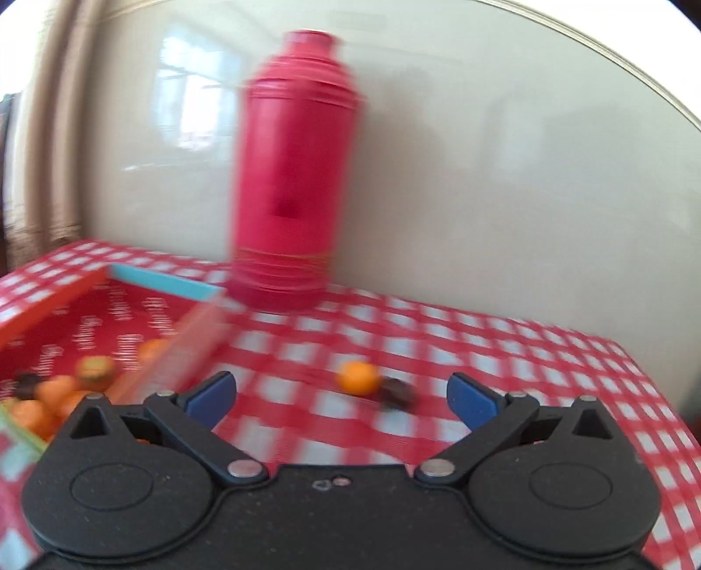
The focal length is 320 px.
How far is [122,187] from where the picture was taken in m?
0.53

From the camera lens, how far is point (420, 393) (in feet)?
1.00

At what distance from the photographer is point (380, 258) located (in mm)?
516

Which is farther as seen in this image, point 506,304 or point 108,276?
point 506,304

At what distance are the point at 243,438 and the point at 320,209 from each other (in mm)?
263

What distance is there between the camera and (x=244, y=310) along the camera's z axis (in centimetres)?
39.6

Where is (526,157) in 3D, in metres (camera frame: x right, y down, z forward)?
(0.289, -0.220, 0.420)

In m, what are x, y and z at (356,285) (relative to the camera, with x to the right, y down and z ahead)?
(0.022, -0.021, 0.536)

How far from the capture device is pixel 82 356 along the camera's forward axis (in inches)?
9.67

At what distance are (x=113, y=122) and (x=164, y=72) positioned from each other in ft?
0.52

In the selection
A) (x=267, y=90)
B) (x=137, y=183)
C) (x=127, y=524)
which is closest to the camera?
(x=127, y=524)

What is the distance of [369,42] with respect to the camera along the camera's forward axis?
388mm

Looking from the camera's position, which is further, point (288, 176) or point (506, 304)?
point (506, 304)

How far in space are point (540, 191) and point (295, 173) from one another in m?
0.39

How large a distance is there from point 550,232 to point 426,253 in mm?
220

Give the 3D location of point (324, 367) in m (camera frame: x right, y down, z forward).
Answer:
(-0.018, 0.069, 0.321)

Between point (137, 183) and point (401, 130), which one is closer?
point (401, 130)

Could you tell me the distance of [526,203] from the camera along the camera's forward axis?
447 mm

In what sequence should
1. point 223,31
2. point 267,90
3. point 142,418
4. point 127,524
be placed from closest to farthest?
point 127,524 → point 142,418 → point 267,90 → point 223,31

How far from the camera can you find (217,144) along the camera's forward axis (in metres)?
0.48

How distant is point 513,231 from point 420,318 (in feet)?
0.70

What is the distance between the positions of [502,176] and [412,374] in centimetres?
33.8

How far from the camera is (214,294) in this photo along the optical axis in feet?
0.98
